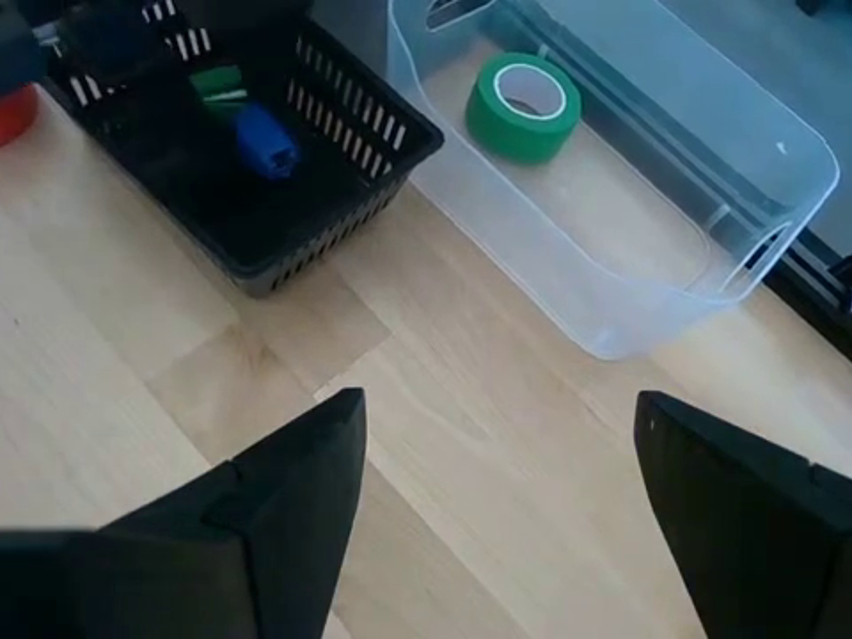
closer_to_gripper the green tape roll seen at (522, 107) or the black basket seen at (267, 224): black basket
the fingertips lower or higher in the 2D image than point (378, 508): higher
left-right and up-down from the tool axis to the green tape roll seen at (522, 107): right: 1.2 inches, then up: 2.1 inches
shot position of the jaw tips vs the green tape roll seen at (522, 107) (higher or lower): lower
